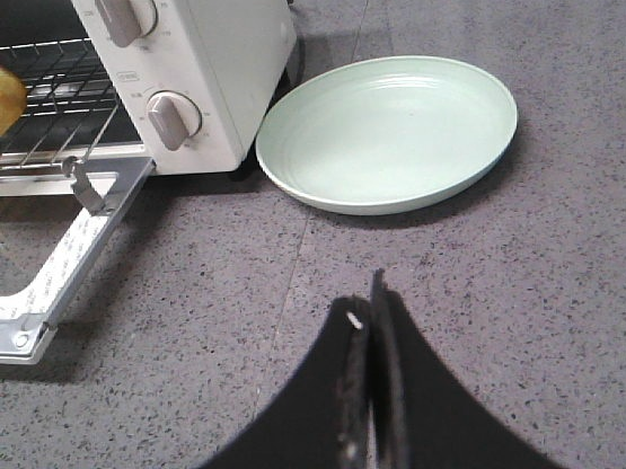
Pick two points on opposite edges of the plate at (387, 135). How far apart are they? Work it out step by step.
Actual span ≈ 19.0 cm
Opposite edges: (258, 153), (517, 118)
Apparent span = √((517 − 258)² + (153 − 118)²) = 261 px
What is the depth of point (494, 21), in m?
0.582
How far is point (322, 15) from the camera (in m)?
0.669
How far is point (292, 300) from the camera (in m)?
0.335
